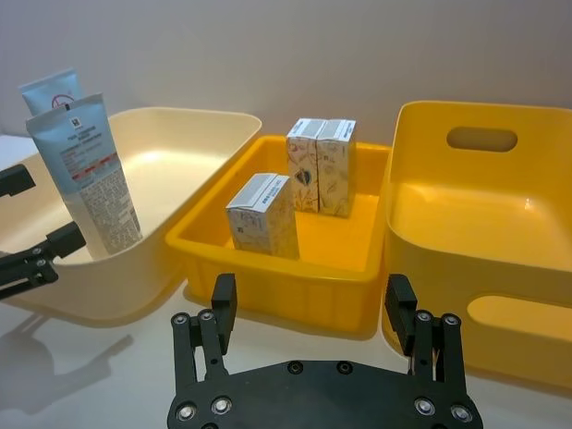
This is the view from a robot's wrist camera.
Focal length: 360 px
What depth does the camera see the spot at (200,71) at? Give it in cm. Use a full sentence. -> The depth of the spot at (200,71) is 53.2 centimeters.
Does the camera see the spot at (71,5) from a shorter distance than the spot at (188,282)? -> No.
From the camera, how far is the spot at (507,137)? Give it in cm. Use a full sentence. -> From the look of it, the spot at (507,137) is 43.6 centimeters from the camera.
